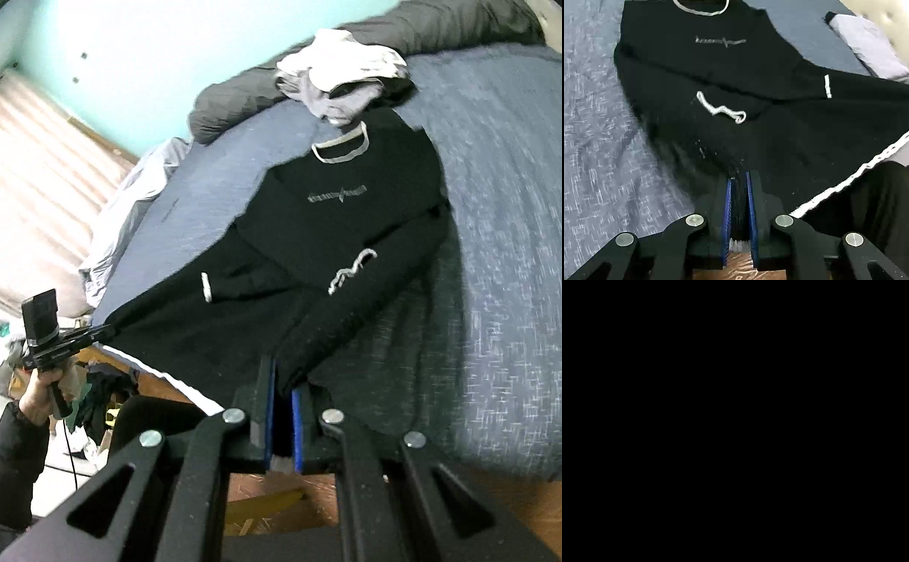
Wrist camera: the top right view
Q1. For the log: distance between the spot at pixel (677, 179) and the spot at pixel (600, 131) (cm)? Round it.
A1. About 14 centimeters, straight-line.

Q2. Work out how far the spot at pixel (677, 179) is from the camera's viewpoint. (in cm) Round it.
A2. Its depth is about 32 centimeters.

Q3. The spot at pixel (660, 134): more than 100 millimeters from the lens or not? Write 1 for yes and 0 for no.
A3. 1

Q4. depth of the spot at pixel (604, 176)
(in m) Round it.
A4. Around 0.28 meters.

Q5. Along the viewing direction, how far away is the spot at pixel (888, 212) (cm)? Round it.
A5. I'd estimate 36 centimeters.

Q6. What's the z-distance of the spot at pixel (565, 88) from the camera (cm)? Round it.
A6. I'd say 32 centimeters.

